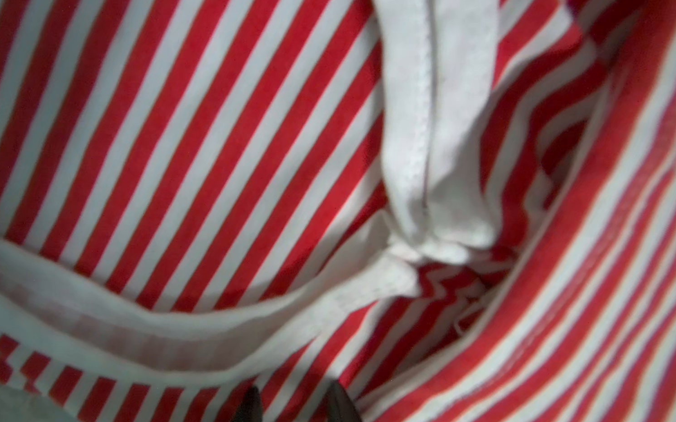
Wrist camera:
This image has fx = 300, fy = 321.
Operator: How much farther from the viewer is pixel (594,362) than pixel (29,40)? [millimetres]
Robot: 22 mm.
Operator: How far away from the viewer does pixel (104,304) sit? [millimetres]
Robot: 75 mm.
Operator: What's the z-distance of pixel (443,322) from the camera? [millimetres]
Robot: 88 mm.
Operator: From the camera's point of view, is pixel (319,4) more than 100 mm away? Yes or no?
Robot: No.
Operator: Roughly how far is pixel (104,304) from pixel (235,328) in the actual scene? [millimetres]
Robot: 37 mm.
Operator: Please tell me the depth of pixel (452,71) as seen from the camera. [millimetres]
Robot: 72 mm.
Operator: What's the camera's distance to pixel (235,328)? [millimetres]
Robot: 81 mm.
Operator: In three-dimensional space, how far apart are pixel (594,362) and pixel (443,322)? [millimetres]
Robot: 37 mm.
